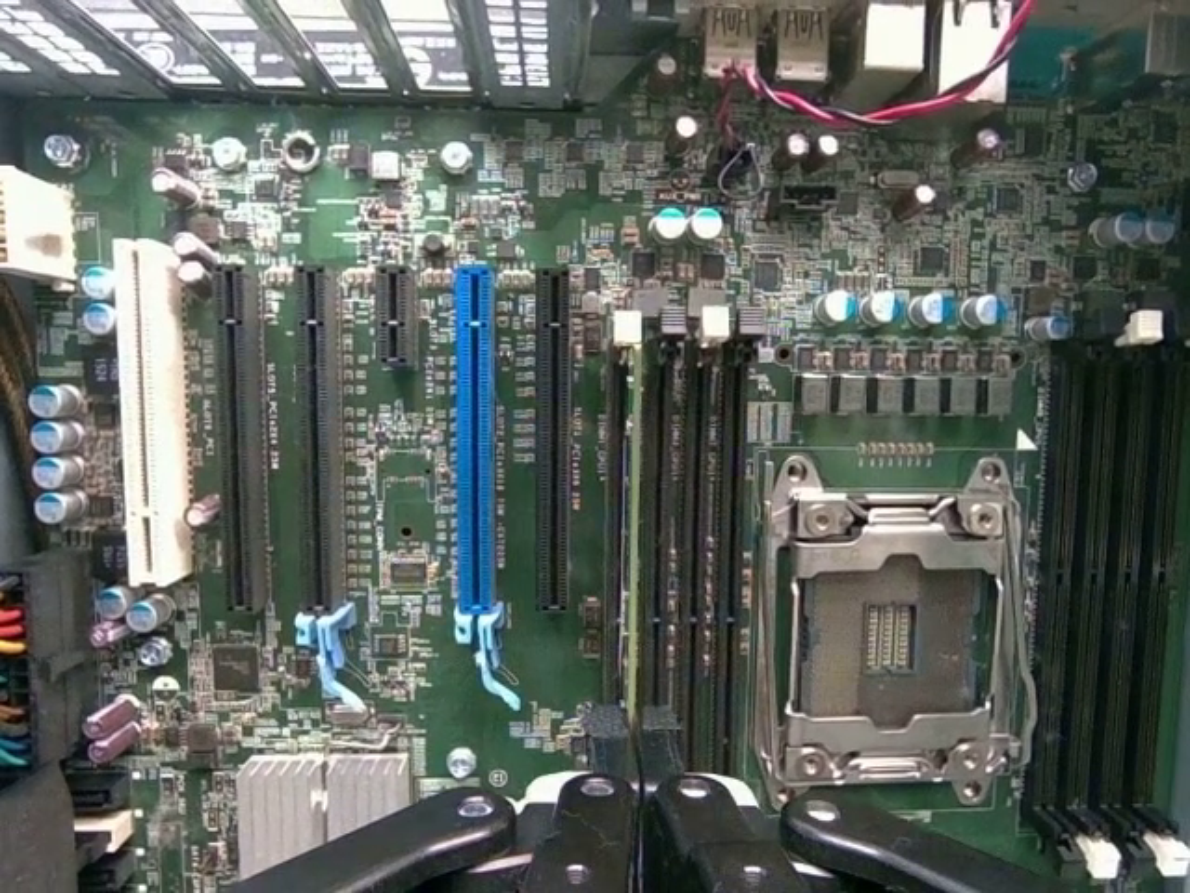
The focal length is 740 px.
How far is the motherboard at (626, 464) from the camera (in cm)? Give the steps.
Physical size ≈ 30.9 cm
Opposite edges: (47, 478), (1177, 451)
Apparent size = √((1177 - 47)² + (478 - 451)²) = 1130 px
Distance from the camera = focal length · physical size / apparent size = 740 · 30.9 / 1130 = 20.2 cm
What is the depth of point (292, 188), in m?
0.191
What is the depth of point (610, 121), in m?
0.194
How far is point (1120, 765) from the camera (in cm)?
21.4
